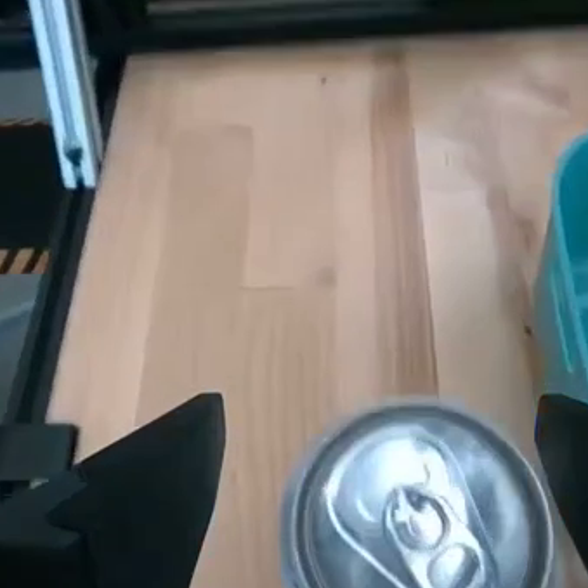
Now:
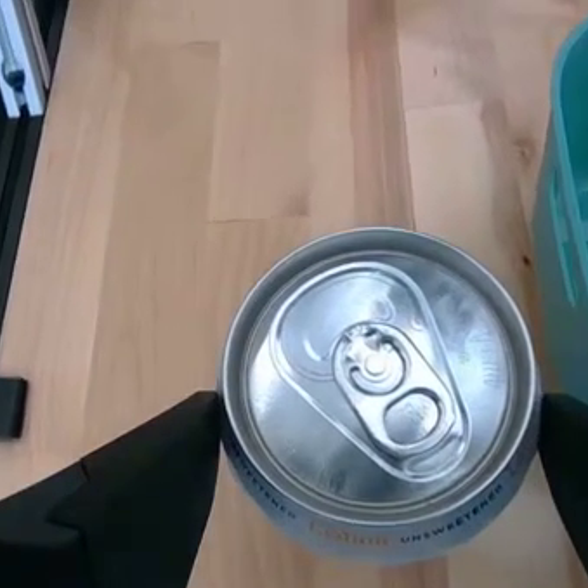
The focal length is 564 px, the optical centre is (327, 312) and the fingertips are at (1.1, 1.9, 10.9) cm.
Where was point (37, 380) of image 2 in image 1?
[87, 428]
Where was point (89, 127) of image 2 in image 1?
[137, 198]
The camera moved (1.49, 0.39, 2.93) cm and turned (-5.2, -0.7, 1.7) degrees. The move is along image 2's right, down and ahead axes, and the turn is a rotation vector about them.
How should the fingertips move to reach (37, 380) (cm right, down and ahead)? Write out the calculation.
Match in image 1: (87, 428)
Lens distortion: small
Corrected for the turn = (87, 428) rotated by (5.2, 0.7, -1.7) degrees = (101, 382)
Disparity in x = 101 − 37 = 64 px
Pixels from centre = 101 − 327 = -226 px
Depth = (focal length × move right − pixels from centre × move ahead) ÷ disparity = (564 × 1.49 − (-226) × 2.93) ÷ 64 = (840.36 − (-662.18)) ÷ 64 = 1502.54 ÷ 64 = 23.5 cm
Right of the camera = (x − centre x) × depth ÷ focal length = (37 − 327) × 23.5 ÷ 564 = -12.1 cm
Down from the camera = (y − centre y) × depth ÷ focal length = (380 − 312) × 23.5 ÷ 564 = 2.8 cm
Offset = (right, down, depth) − fingertips = (-12.1, 2.8, 23.5) − (1.1, 1.9, 10.9) = (-13.2, 0.9, 12.6) cm
Between the fingers? no
